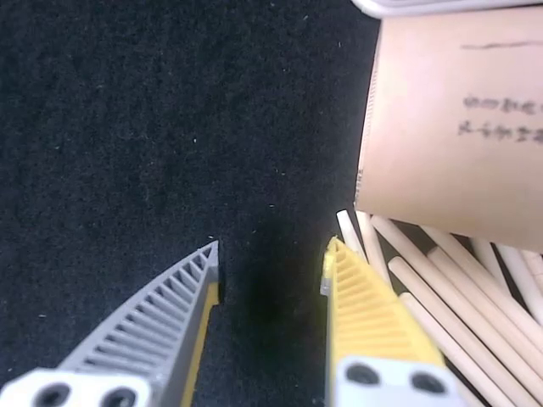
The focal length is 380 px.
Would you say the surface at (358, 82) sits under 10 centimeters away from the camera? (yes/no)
no

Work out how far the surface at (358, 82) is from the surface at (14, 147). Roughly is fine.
15 centimeters

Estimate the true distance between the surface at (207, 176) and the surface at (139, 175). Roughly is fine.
3 centimeters

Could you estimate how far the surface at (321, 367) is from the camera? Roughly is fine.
13 centimeters

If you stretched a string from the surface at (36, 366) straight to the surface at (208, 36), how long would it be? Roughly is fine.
15 centimeters

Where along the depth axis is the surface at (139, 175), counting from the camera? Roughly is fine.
16 centimeters

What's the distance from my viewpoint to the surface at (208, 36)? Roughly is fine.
16 centimeters

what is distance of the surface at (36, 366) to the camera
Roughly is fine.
15 centimeters

